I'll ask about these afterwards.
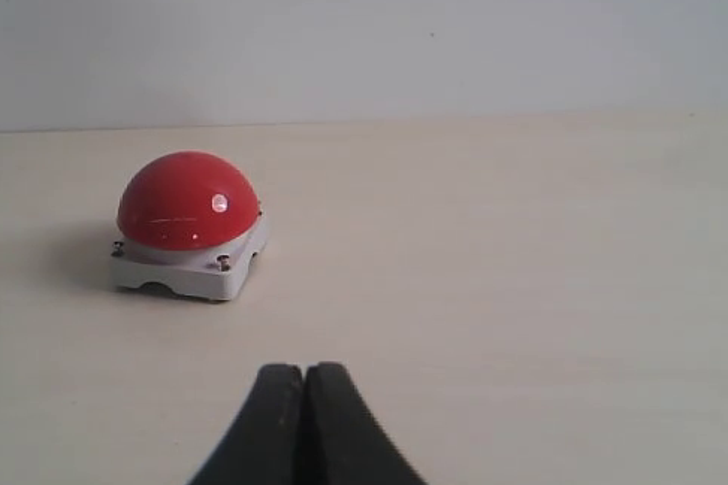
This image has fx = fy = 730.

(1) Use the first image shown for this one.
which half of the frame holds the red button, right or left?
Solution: left
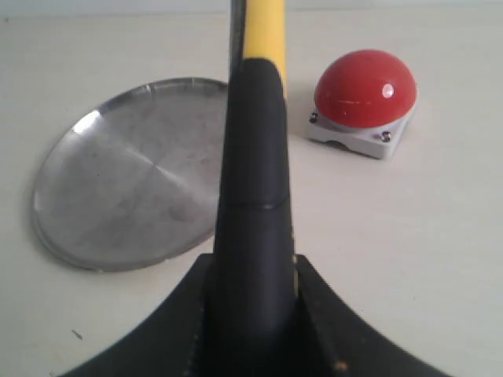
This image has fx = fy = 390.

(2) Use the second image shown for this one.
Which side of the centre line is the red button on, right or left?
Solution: right
